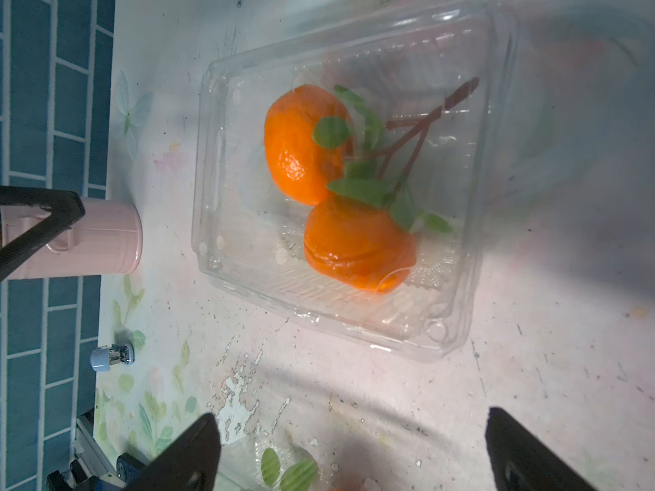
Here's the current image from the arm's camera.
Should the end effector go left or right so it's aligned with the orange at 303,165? Left
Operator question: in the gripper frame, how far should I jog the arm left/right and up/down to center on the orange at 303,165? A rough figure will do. 0.02 m left / 0.06 m up
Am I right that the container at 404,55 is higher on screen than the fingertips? Yes
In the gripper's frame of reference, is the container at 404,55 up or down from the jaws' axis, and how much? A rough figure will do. 0.12 m up
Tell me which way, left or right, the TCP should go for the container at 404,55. Right
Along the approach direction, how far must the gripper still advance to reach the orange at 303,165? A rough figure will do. 0.09 m
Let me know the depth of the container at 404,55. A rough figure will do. 0.18 m
